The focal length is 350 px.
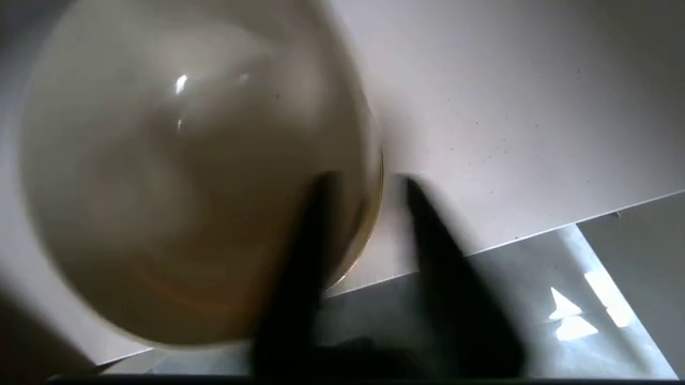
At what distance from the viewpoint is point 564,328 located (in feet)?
1.813

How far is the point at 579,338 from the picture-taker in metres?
0.547

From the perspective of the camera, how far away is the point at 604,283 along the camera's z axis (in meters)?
0.536

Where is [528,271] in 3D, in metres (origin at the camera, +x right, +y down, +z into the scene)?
(0.303, 0.129, 0.564)

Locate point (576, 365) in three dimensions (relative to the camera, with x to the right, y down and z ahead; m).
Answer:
(0.371, 0.275, 0.547)

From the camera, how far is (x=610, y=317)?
0.533 m

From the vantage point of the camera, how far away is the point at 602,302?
53.5cm

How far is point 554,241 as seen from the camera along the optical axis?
553 mm

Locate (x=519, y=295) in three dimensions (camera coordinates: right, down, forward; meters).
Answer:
(0.292, 0.171, 0.569)

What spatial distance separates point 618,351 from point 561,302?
0.104 meters

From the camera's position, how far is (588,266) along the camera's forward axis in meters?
0.539

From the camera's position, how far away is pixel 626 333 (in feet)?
1.727

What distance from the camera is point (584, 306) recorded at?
54.2 centimetres
